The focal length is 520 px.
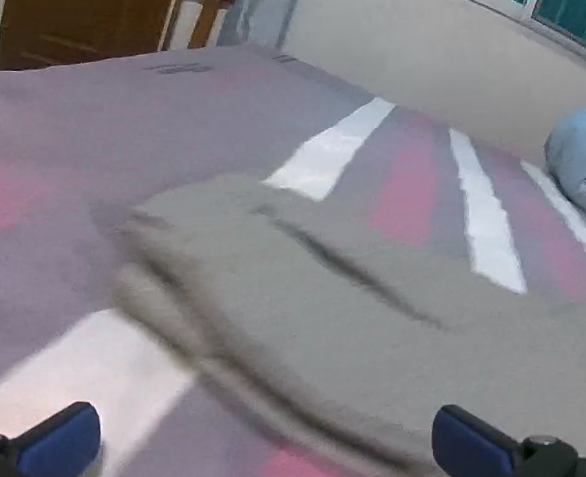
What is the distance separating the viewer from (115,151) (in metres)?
0.386

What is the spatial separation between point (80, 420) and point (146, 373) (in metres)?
0.078

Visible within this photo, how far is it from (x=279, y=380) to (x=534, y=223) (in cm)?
56.0

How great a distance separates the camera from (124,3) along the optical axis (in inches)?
67.76

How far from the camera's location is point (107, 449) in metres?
0.154

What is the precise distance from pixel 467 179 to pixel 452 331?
497 millimetres

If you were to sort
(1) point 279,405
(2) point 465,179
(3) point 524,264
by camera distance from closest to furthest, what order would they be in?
(1) point 279,405 < (3) point 524,264 < (2) point 465,179

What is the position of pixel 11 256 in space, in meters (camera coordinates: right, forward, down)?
(-0.138, 0.227, 0.006)

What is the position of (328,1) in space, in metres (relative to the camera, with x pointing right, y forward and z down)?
(0.130, 1.654, -0.820)

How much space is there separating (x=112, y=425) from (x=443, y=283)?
0.732ft

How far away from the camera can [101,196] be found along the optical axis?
0.314m

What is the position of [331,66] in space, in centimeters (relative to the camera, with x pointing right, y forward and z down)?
(13.7, 172.6, -59.8)

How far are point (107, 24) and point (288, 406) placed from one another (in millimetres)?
1924

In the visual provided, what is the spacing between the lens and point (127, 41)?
5.815 feet

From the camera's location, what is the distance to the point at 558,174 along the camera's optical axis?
1063 millimetres

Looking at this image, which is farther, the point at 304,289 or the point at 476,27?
the point at 476,27

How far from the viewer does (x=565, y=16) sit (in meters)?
1.546

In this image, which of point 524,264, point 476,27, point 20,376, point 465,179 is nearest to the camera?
point 20,376

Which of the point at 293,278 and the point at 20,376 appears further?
the point at 293,278

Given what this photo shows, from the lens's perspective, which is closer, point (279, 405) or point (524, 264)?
point (279, 405)

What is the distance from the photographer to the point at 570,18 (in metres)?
1.544

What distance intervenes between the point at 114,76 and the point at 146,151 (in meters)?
0.247

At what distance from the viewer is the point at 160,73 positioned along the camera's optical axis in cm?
66.8
